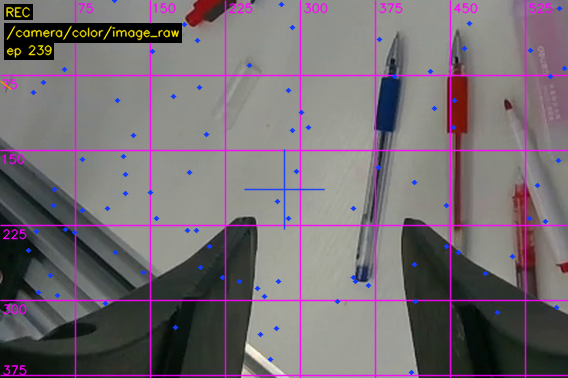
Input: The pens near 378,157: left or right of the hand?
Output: right
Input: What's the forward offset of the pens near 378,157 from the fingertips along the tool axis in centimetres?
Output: ~11.0cm
